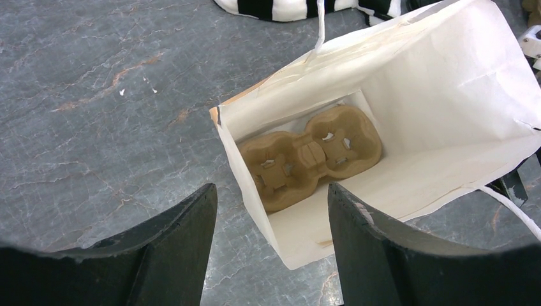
Operator: Ignoring left-right and up-down, how far ahead of the fingers along the gripper's pointing direction is the brown cup carrier at (289, 159) (cm)? Digits only.
Robot: 17.4
Operator: Tell me which way, left or right, the TCP should go for the bag at (430, 70).
Robot: right
Operator: How far does the arm still need to advance before the fingertips are even with the bag at (430, 70) (cm)? Digits only.
Robot: 14.7
Operator: Where is the brown cup carrier at (289, 159) left-right relative to the gripper fingers, and how far (cm)? Digits only. Positive means right.
Robot: 2.5
